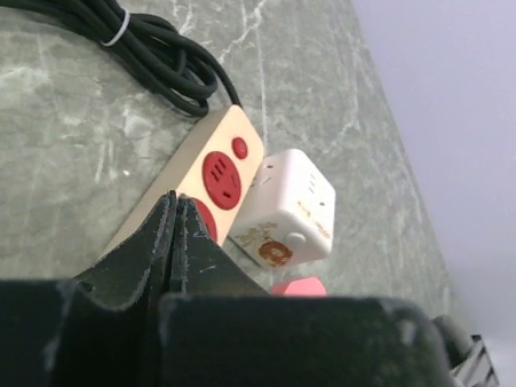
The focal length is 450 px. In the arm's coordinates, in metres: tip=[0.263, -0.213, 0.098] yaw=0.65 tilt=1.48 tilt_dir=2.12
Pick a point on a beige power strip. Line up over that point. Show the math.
Beige power strip: at (214, 166)
Where the gripper would land: (37, 262)
Error right in the picture ~ 0.085 m
Error up in the picture ~ 0.074 m
Picture right, in the arm's axes = (cos(yaw), sin(yaw)) = (cos(0.65), sin(0.65)) = (0.796, 0.605)
Picture up, in the arm's axes = (-sin(yaw), cos(yaw)) = (-0.605, 0.796)
Move = error right * picture right + error up * picture up = 0.085 * (0.796, 0.605) + 0.074 * (-0.605, 0.796) = (0.023, 0.110) m
Target = tip + move = (0.263, -0.213) + (0.023, 0.110) = (0.286, -0.103) m
Length of the move = sqrt(0.023**2 + 0.110**2) = 0.112 m
Lined up already (within 0.02 m)? 0.112 >= 0.02, so no
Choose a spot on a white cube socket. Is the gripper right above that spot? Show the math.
White cube socket: at (285, 219)
Where the gripper would land: (37, 262)
Error right in the picture ~ 0.129 m
Error up in the picture ~ 0.048 m
Picture right, in the arm's axes = (cos(yaw), sin(yaw)) = (cos(0.65), sin(0.65)) = (0.796, 0.605)
Picture up, in the arm's axes = (-sin(yaw), cos(yaw)) = (-0.605, 0.796)
Move = error right * picture right + error up * picture up = 0.129 * (0.796, 0.605) + 0.048 * (-0.605, 0.796) = (0.074, 0.116) m
Target = tip + move = (0.263, -0.213) + (0.074, 0.116) = (0.337, -0.097) m
Length of the move = sqrt(0.074**2 + 0.116**2) = 0.138 m
Lined up (within 0.02 m)? 0.138 >= 0.02, so no
